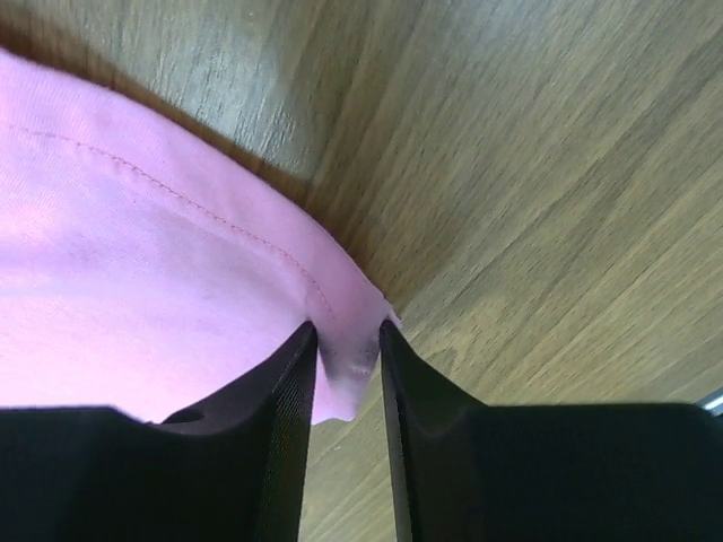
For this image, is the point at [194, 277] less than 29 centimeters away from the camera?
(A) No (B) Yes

(B)

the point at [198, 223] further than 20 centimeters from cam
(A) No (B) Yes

(A)

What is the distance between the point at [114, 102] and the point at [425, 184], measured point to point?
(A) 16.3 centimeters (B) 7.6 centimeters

(B)

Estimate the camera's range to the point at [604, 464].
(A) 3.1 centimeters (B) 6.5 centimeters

(A)

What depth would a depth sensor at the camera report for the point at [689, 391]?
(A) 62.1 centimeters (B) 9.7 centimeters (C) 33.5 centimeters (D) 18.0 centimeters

(D)

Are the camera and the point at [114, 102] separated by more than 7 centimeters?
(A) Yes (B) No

(A)

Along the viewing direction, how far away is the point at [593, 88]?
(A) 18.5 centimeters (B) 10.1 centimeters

(B)

